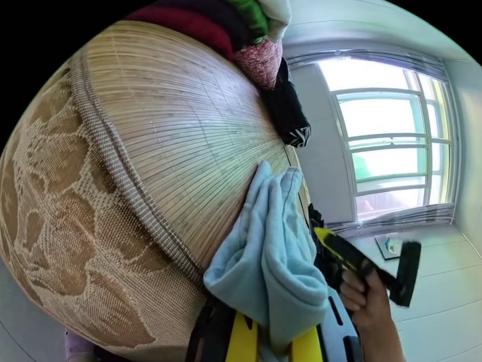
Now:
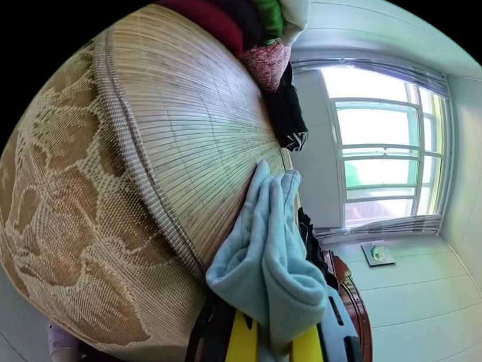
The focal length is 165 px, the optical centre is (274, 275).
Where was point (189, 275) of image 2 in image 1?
[187, 279]
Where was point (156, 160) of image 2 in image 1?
[145, 172]
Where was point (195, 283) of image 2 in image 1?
[193, 287]
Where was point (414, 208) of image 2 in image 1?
[426, 197]
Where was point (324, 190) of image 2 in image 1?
[334, 185]
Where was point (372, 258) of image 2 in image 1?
[386, 251]
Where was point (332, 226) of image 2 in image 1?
[344, 221]
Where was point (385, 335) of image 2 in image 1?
[402, 329]
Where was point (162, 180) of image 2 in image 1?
[153, 191]
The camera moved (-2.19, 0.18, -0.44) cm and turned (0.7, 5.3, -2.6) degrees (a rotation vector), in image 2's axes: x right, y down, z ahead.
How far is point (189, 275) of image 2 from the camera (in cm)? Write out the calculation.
In image 1: (187, 279)
Lens distortion: too large to triangulate
Depth: about 16.9 cm
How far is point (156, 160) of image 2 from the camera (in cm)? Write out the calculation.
In image 1: (145, 172)
Lens distortion: too large to triangulate
Depth: about 10.5 cm
